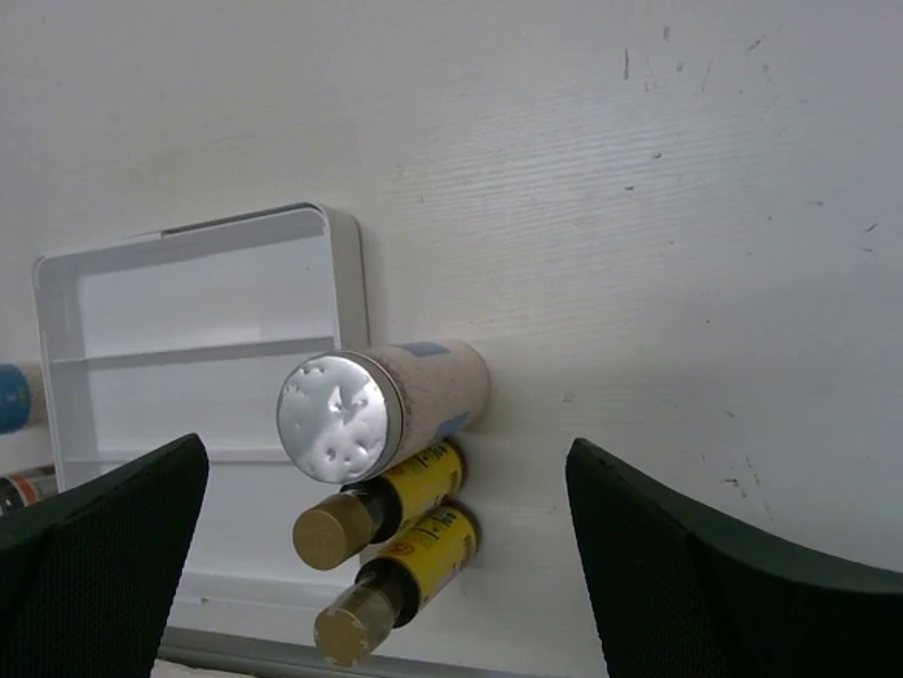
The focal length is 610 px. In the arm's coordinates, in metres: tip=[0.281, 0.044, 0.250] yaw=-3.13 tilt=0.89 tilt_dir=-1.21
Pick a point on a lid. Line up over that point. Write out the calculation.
Lid: pixel (340, 416)
Going straight down, the gripper lands at: (554, 383)
Gap right in the image ≈ -0.062 m
Gap up in the image ≈ -0.006 m
Image right, in the arm's axes = (cos(yaw), sin(yaw)) = (cos(-3.13), sin(-3.13)) = (-1.000, -0.012)
Image up, in the arm's axes = (-sin(yaw), cos(yaw)) = (0.012, -1.000)
Move = gap right × image right + gap up × image up = -0.062 × (-1.000, -0.012) + (-0.006) × (0.012, -1.000) = (0.062, 0.007) m
Target = tip + move = (0.281, 0.044) + (0.062, 0.007) = (0.343, 0.051) m
Distance to move = √(0.062² + 0.007²) = 0.062 m
Lined up before moving (within 0.02 m)? 0.062 ≥ 0.02, so no
